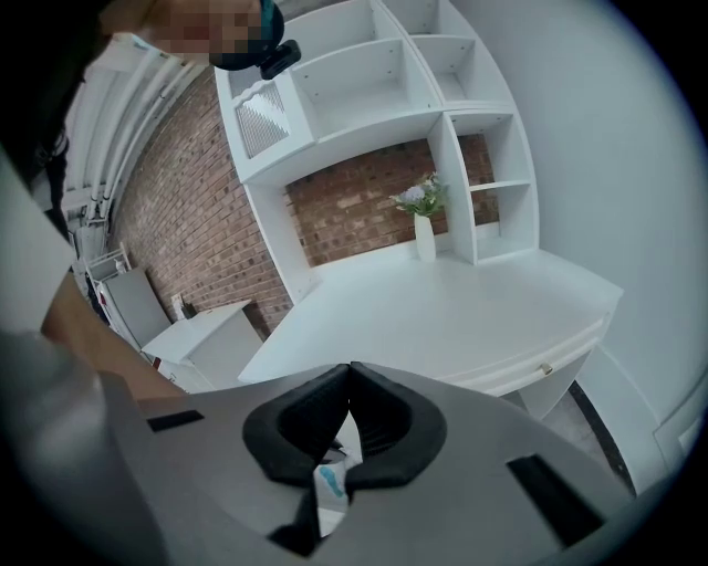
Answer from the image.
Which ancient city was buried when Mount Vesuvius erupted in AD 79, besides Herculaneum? Pompeii
what depth is the red brick wall at (355, 199) at
Answer in cm. 73.9
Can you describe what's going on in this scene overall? A gripper with black fingertips is facing a white desk with a shelved hutch above it. A vase of flowers stands on the desk, and the shelves are mostly empty. Brickwork shows behind the furniture, and part of a person's arm is visible on the left.
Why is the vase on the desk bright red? It isn't red; the vase is white.
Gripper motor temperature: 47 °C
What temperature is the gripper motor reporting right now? The gripper motor is at 47 °C.
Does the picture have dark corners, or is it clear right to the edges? The corners are dark.
